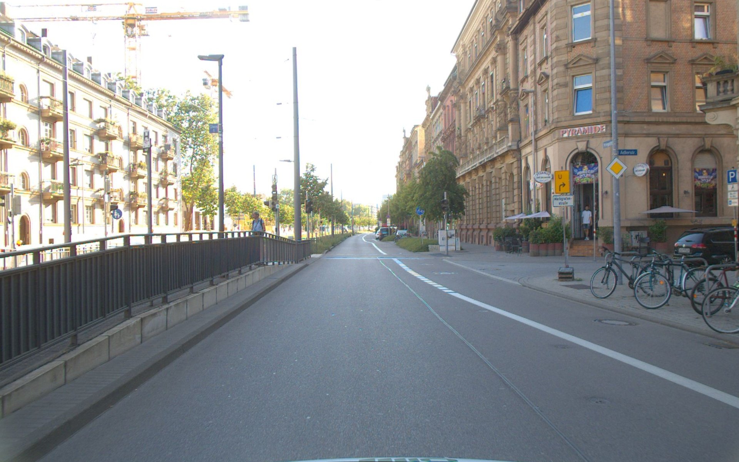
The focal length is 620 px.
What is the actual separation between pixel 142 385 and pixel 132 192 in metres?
67.1

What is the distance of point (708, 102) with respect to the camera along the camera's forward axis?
17220 mm

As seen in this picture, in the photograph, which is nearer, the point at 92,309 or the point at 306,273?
the point at 92,309

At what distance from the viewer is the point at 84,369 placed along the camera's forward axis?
580cm

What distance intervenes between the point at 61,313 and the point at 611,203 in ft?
91.0

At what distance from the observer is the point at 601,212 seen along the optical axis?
3112 centimetres

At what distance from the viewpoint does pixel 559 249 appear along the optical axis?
3114 centimetres

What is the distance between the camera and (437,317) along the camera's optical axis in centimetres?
1075

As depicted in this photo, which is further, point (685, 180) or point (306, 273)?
point (685, 180)

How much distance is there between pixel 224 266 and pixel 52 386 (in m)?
7.70

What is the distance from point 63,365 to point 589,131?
2906cm

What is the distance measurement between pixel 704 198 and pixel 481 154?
809 inches

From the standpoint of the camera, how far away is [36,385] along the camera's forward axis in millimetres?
4998

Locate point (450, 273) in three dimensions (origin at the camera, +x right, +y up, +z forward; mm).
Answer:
(2563, -1491, 21276)

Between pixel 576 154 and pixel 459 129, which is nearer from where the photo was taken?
pixel 576 154

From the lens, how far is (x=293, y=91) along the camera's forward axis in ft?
97.8

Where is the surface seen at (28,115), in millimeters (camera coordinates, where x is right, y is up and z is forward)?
(-26698, 8169, 47801)

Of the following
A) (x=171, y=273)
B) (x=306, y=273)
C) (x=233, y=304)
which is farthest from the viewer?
(x=306, y=273)

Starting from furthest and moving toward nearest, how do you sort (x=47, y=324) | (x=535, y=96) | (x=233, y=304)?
1. (x=535, y=96)
2. (x=233, y=304)
3. (x=47, y=324)

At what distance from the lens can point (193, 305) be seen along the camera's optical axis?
976cm

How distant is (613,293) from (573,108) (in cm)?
1937

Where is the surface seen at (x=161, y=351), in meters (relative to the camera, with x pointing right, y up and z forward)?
(-2.44, -1.35, 7.08)

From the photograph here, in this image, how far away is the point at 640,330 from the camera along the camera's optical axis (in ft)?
31.9
